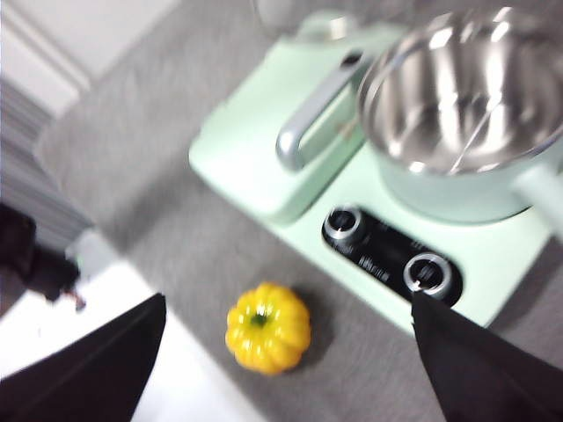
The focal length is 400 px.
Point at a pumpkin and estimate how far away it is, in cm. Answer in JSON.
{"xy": [266, 327], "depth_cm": 35.9}
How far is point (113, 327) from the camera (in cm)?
9.8
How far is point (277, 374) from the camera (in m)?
0.388
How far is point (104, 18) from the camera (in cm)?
132.3
